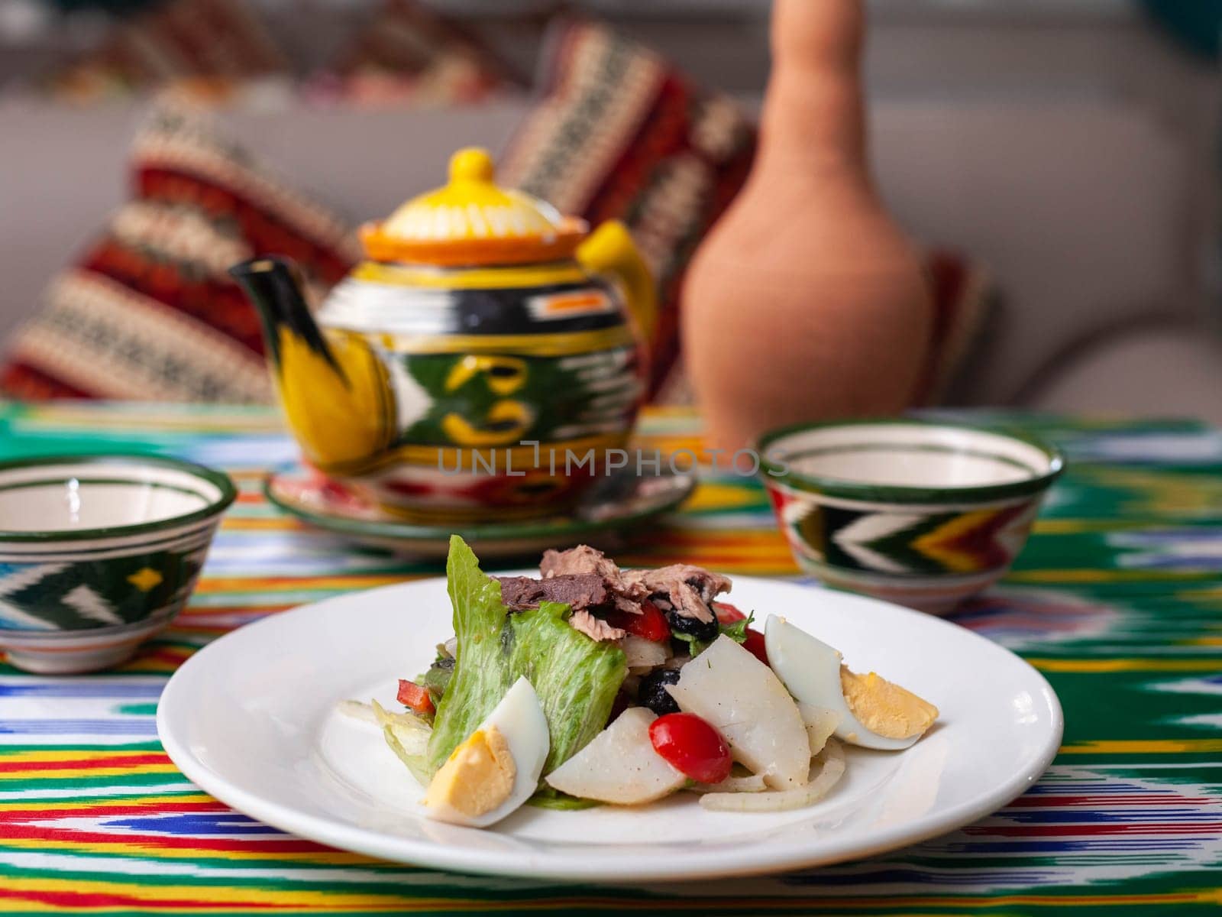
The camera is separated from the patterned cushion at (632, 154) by 54.7 in.
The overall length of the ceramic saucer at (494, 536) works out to 6.5 in.
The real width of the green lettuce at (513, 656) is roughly 2.3 in.
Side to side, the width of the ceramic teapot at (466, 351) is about 5.9 in.
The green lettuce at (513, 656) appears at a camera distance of 23.5 in.
